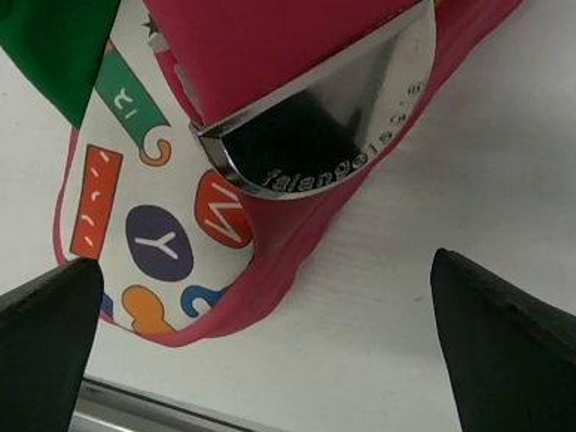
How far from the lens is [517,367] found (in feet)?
0.313

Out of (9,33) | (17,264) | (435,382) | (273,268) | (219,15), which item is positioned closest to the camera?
(219,15)

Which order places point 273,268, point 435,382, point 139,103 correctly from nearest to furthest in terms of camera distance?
point 139,103 < point 273,268 < point 435,382

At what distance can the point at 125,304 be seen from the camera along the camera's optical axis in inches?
7.76

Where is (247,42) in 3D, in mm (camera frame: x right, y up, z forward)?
(-7, 29, 98)

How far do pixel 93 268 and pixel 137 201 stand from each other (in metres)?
0.039

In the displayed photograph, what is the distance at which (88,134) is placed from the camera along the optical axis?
0.563 ft

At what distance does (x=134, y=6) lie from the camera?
151mm

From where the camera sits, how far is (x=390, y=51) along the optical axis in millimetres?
112

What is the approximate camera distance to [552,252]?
0.178 meters

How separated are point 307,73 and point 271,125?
11mm

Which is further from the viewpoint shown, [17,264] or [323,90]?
[17,264]

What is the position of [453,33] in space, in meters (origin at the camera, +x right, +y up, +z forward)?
(0.038, 0.042, 0.134)

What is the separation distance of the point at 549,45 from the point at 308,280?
11.1 centimetres

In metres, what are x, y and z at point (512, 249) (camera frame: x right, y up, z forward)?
(0.070, -0.010, 0.183)

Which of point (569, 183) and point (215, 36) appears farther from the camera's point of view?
point (569, 183)

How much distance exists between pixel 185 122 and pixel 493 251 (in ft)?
0.336

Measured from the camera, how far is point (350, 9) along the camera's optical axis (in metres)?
0.101

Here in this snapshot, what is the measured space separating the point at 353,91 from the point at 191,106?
0.103ft

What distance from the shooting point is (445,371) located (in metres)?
0.211

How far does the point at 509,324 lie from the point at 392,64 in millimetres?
53

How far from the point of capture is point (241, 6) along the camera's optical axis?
9.5cm

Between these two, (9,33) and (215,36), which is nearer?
(215,36)
